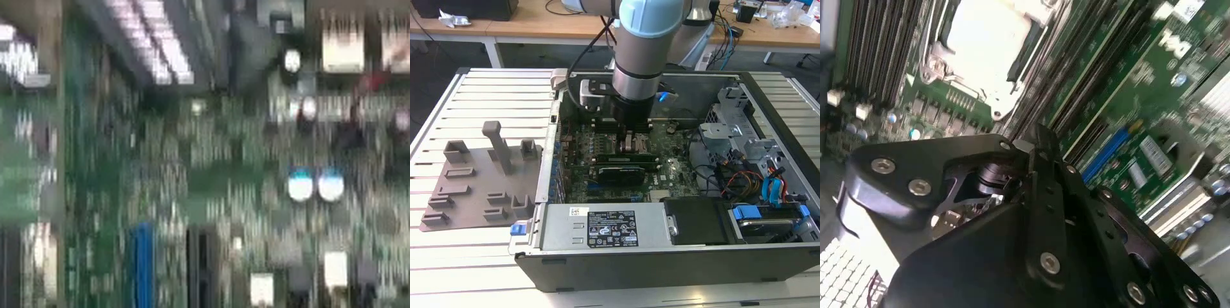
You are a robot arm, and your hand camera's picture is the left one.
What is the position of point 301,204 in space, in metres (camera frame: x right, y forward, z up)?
(0.031, 0.195, -0.016)

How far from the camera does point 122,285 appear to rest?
0.557 ft

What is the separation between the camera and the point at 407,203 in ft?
0.630

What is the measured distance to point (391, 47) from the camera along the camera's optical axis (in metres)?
0.186

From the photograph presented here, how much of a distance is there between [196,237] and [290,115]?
4.9 cm

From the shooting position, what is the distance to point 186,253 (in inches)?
7.67

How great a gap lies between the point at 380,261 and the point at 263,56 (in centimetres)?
7.4

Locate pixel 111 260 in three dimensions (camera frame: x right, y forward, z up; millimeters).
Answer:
(-23, 160, -27)

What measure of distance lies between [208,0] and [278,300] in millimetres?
90

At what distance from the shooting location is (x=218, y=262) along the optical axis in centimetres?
19.4

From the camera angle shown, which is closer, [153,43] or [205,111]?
[153,43]

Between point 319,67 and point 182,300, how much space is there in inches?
3.29

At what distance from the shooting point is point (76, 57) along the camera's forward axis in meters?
0.143

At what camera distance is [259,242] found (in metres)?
0.195

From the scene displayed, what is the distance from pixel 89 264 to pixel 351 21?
0.103m

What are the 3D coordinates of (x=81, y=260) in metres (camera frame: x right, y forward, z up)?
(-0.026, 0.139, -0.023)

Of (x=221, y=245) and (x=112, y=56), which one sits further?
(x=221, y=245)

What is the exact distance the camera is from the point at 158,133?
20.5 cm

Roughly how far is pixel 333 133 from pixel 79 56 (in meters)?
0.086

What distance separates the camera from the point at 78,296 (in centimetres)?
13.5
